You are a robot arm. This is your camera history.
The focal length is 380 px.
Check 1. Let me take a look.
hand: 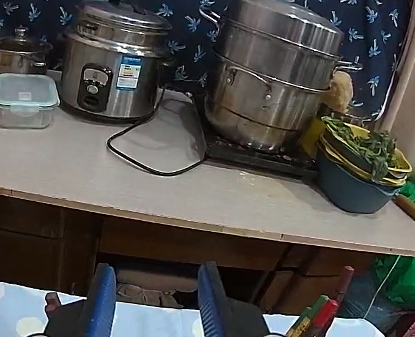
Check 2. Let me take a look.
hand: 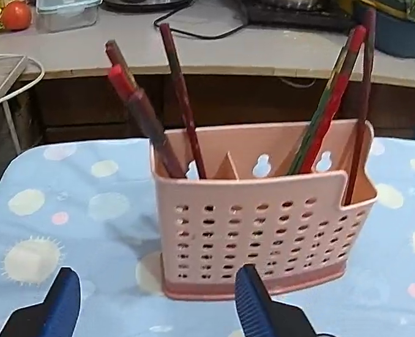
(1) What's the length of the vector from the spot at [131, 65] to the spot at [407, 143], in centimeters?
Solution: 48.6 cm
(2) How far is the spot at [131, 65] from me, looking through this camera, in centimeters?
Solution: 63.2 cm
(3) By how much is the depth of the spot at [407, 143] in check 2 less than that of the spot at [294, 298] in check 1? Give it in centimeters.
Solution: 40.4 cm
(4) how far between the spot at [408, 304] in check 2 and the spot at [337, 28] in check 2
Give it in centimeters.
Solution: 69.9 cm
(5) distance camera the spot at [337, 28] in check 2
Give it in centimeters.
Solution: 83.2 cm
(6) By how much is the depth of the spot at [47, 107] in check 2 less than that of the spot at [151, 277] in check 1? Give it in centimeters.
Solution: 33.0 cm
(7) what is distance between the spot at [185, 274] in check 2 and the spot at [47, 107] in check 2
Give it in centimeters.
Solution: 62.6 cm
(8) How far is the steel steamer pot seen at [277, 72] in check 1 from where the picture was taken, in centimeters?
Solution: 74.2 cm
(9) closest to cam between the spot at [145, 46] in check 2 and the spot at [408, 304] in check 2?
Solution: The spot at [408, 304] in check 2
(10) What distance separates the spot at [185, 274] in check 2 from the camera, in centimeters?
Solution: 31.5 cm
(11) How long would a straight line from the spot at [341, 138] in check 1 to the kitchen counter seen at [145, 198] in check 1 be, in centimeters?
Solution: 44.2 cm
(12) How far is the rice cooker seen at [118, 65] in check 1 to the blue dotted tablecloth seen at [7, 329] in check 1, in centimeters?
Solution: 58.8 cm
